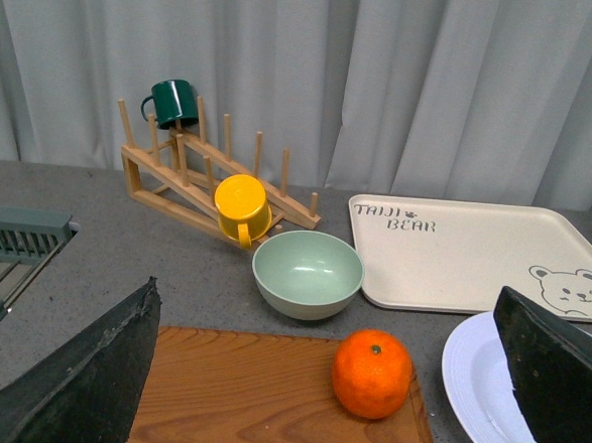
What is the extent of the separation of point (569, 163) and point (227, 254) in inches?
25.15

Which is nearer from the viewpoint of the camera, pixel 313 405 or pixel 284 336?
pixel 313 405

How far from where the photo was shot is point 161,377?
1.318ft

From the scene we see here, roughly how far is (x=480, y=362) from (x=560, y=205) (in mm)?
505

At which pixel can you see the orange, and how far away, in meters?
[371,373], 0.348 meters

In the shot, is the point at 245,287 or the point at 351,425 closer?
the point at 351,425

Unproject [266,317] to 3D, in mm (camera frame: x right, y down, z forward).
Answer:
(-36, 118, 492)

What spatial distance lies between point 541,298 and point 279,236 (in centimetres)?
37.2

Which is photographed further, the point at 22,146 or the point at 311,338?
the point at 22,146

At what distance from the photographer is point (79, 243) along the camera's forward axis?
0.596 meters

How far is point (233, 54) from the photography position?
668mm

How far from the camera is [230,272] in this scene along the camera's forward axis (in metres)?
0.556

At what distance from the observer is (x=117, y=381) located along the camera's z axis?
0.255 ft

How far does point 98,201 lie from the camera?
695 mm

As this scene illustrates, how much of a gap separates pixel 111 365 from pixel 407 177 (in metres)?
0.721

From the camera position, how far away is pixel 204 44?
0.663m

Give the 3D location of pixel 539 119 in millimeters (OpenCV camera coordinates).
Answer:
(404, -170, 675)

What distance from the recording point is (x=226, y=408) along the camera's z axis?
0.379 m
